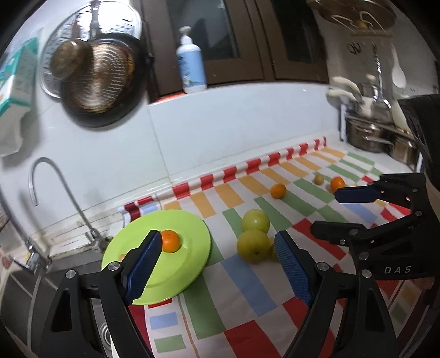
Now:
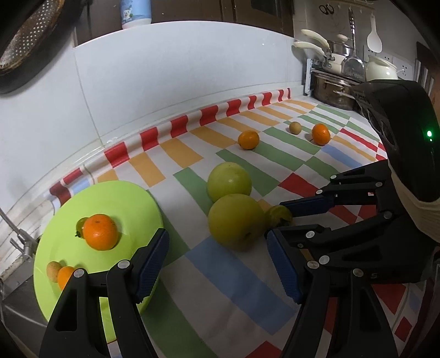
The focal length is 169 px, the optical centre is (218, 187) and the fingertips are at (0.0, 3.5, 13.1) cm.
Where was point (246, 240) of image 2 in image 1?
[256, 257]
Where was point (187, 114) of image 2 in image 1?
[236, 165]
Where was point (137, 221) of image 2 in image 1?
[194, 239]
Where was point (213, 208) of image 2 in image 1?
[241, 236]
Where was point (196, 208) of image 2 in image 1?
[233, 236]
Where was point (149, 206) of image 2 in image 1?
[203, 230]
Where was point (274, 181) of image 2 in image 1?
[289, 223]
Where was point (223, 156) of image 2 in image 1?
[258, 202]
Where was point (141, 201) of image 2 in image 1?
[198, 227]
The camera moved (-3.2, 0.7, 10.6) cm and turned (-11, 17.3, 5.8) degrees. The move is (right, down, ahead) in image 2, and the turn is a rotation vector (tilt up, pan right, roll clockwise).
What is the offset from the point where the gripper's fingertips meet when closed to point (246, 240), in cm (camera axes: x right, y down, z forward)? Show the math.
Same point in image 1: (256, 257)
Lens distortion: too large to triangulate
Depth ≈ 13.2 cm
Right of the camera ≈ 2.3 cm
Down from the camera ≈ 4.3 cm
From the fingertips = (right, down, depth) − fingertips = (2.3, 4.3, 13.2) − (0.0, 3.5, 13.1) = (2.3, 0.8, 0.1) cm
Between the fingers? maybe
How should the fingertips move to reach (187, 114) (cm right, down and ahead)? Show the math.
Same point in image 1: (236, 165)
Lens distortion: too large to triangulate
Depth ≈ 31.6 cm
Right of the camera ≈ -6.1 cm
Down from the camera ≈ -14.6 cm
From the fingertips = (right, down, depth) − fingertips = (-6.1, -14.6, 31.6) − (0.0, 3.5, 13.1) = (-6.1, -18.1, 18.5) cm
Between the fingers? no
